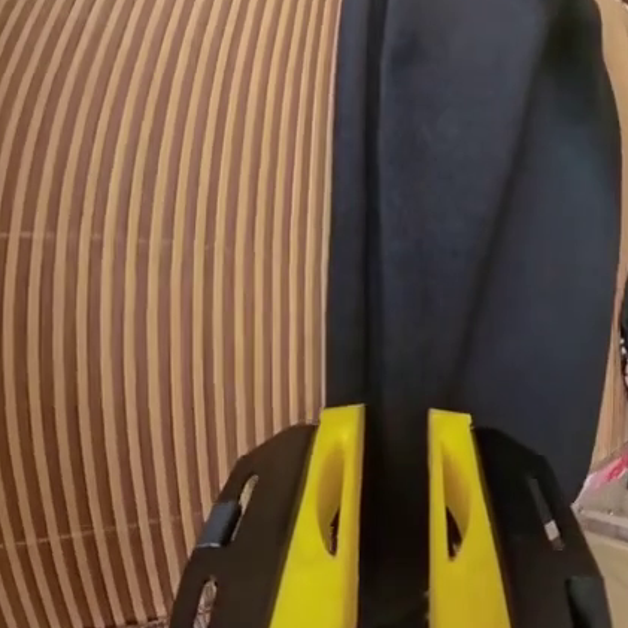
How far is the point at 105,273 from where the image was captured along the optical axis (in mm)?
182

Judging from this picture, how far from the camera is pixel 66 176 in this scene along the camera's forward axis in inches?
6.85

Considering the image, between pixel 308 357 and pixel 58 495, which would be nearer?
pixel 58 495

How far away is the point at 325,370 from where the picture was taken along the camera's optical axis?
231mm

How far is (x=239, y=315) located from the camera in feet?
0.700

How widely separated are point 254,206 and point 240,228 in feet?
0.047

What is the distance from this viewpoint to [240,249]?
0.709 ft

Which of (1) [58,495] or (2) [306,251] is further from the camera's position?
(2) [306,251]

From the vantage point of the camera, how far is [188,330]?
20.0 cm

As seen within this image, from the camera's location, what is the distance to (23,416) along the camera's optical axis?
15.7 cm

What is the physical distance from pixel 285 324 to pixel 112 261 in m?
0.092

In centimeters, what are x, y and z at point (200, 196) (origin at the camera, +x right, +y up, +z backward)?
(-5.6, 5.9, -20.7)

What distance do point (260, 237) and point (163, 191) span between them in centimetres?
5.4

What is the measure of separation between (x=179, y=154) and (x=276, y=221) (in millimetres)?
61

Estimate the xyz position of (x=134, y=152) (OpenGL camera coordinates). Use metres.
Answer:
(-0.085, 0.078, -0.191)

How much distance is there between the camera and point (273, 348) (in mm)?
222

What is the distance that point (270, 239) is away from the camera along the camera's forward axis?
225 mm

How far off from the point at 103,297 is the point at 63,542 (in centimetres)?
11.0

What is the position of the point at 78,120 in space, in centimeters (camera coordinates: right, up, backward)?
(-11.1, 9.4, -17.7)

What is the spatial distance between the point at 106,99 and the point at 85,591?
0.227m
